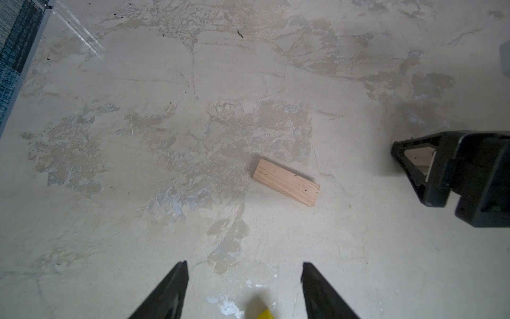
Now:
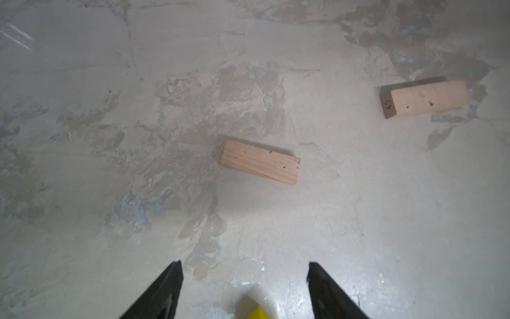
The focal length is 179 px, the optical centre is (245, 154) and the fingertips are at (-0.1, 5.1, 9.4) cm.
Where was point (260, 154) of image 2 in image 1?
[287, 175]
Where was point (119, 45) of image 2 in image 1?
[183, 68]
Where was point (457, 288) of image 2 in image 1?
out of view
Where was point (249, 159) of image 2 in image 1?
[277, 178]
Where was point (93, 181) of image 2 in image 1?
[144, 172]
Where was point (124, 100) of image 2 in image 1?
[181, 112]
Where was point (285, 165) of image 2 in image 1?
[307, 189]
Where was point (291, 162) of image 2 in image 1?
[312, 187]
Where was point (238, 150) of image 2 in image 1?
[269, 169]
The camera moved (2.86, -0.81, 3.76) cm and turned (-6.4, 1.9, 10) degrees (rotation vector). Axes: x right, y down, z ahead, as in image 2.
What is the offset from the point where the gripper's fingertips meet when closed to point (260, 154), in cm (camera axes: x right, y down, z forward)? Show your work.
Same point in image 1: (287, 175)
Lens distortion: small
Corrected for the turn = (287, 175) rotated by (6.4, -1.9, -10) degrees = (282, 148)
Parallax in x = 282 - 260 = 22 px
Pixels from centre = 282 - 245 = 37 px
Depth = (focal length * move right - pixels from centre * move ahead) / parallax = (179 * 2.86 - 37 * 3.76) / 22 = (511.94 - 139.12) / 22 = 372.82 / 22 = 16.9 cm
Right of the camera = (x - centre x) * depth / focal length = (260 - 245) * 16.9 / 179 = 1.4 cm
Down from the camera = (y - centre y) * depth / focal length = (154 - 154) * 16.9 / 179 = 0.0 cm
From the fingertips = (right, down, depth) - fingertips = (1.4, 0.0, 16.9) - (-0.1, 5.1, 9.4) = (1.5, -5.1, 7.5) cm
Between the fingers? no
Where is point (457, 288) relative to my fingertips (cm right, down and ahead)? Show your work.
Same point in image 1: out of view, so can't triangulate
Depth: about 16.5 cm
Right of the camera: about 19.6 cm
Down from the camera: about 11.6 cm
From the fingertips = (right, down, depth) - fingertips = (19.6, 11.6, 16.5) - (-0.1, 5.1, 9.4) = (19.7, 6.5, 7.1) cm
Between the fingers? no
